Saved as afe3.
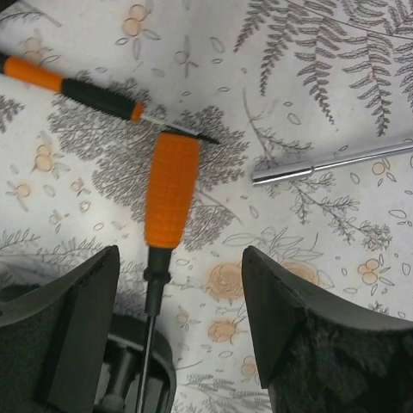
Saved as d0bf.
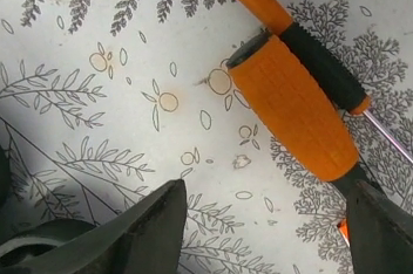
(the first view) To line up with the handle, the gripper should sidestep left.
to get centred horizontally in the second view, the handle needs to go left.
